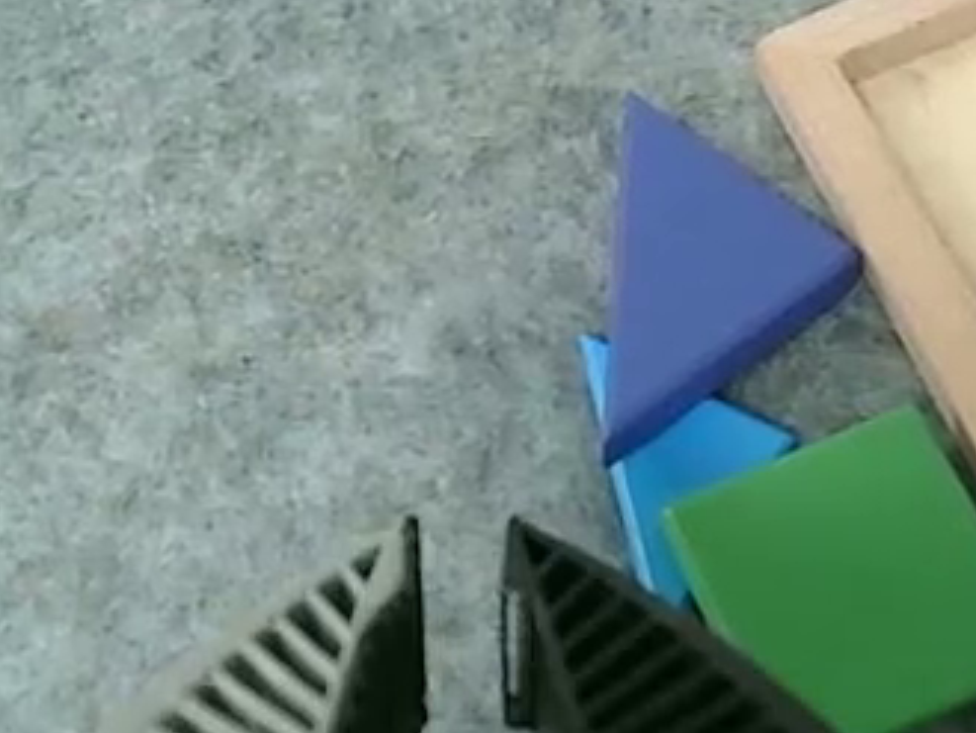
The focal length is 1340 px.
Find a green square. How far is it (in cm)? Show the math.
Position in the image: (861, 568)
Opposite edges: (791, 453), (926, 723)
Apparent span = √((926 - 791)² + (723 - 453)²) = 302 px
Physical span ≈ 3.6 cm
Depth = focal length × physical span / apparent span = 1340 × 3.6 / 302 = 16.0 cm
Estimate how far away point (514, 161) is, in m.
0.220
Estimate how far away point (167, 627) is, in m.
0.193
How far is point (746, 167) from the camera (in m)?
0.208
